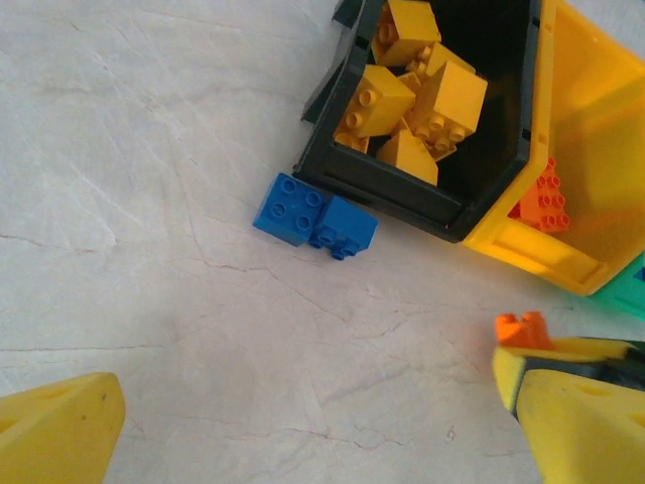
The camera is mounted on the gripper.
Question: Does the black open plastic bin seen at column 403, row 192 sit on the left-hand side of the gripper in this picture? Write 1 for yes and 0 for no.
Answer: 0

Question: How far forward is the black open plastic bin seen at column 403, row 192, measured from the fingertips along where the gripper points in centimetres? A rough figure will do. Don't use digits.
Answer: sixteen centimetres

